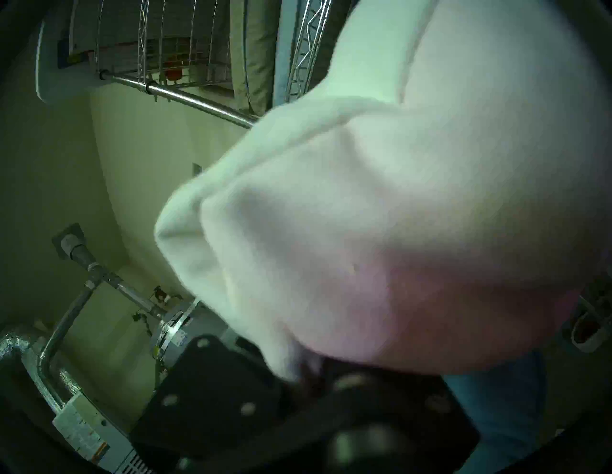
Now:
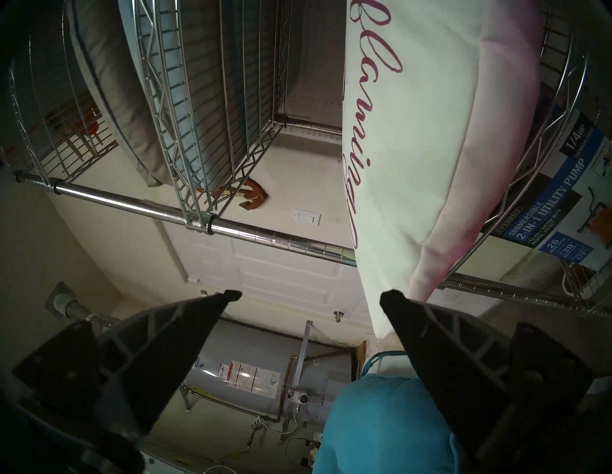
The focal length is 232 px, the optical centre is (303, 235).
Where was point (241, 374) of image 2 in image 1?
hidden
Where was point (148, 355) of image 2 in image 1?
on the gripper
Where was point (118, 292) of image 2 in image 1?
[126, 256]
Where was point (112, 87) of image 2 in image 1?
[258, 7]
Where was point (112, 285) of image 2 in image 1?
[123, 246]
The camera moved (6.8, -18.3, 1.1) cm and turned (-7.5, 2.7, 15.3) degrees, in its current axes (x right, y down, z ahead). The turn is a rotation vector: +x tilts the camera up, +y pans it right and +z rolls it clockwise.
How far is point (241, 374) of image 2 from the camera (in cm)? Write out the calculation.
Same point in image 1: hidden, so can't triangulate
Estimated depth ≈ 164.7 cm
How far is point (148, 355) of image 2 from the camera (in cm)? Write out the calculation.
Same point in image 1: it moves with the camera, so can't triangulate
Estimated depth ≈ 6.4 cm
